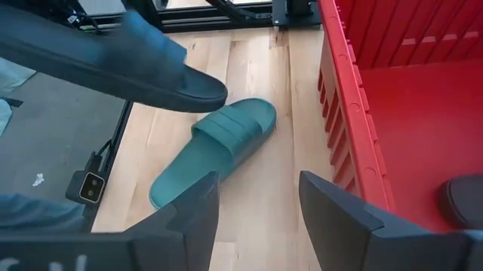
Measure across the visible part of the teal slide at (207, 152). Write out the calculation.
Real size ≈ 25.5 cm
Endpoints: (152, 203), (265, 100)
Apparent size = √((265 − 152)² + (203 − 100)²) = 153 px
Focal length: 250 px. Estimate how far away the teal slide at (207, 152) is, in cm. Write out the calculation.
Depth = focal length × real size ÷ apparent size = 250 × 25.5 ÷ 153 = 41.7 cm
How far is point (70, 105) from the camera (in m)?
1.786
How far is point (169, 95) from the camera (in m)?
0.252
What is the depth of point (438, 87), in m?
0.431
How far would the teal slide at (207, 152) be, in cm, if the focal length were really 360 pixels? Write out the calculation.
Depth = focal length × real size ÷ apparent size = 360 × 25.5 ÷ 153 = 60.0 cm
